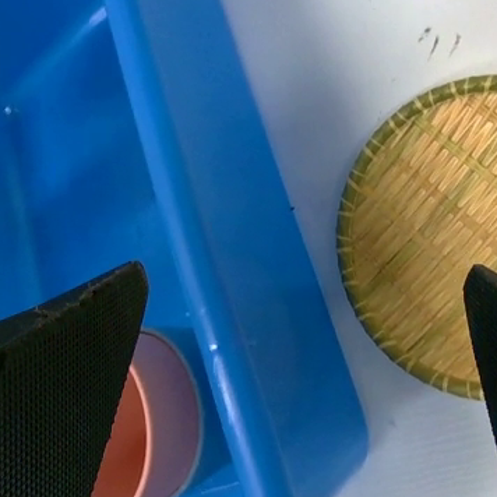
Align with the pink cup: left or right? left
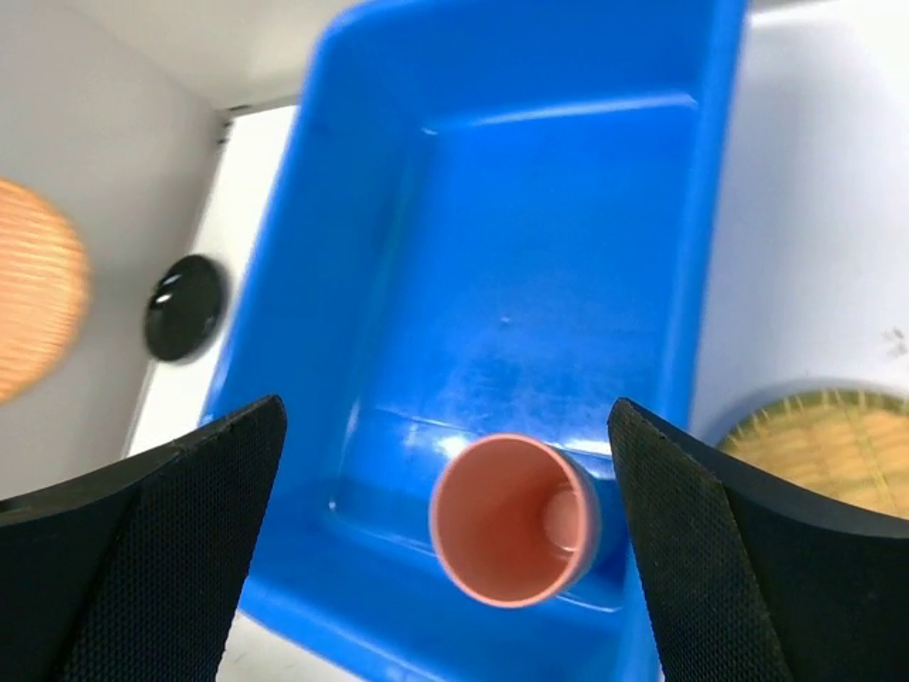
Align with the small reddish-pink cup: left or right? right
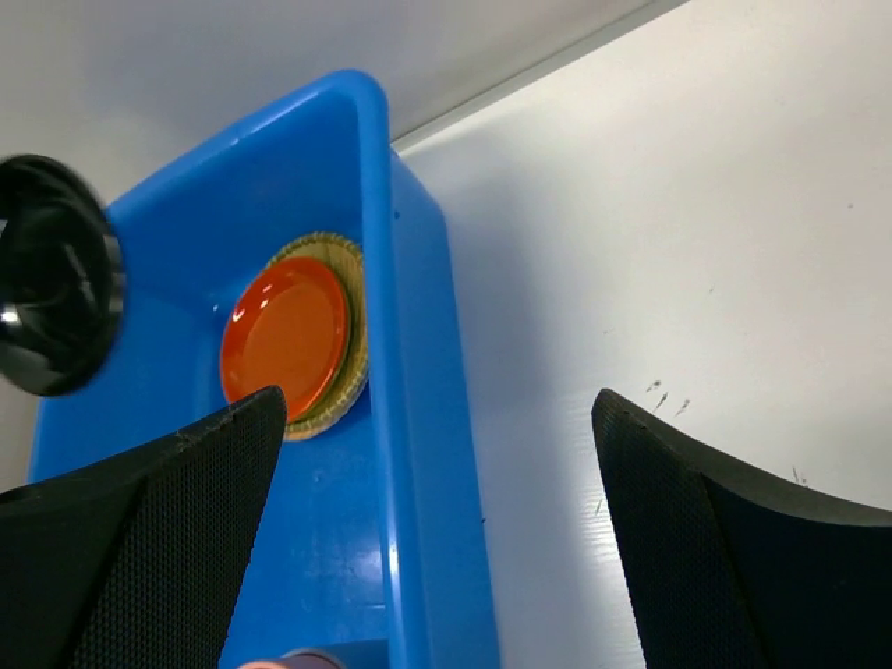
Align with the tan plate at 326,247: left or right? left
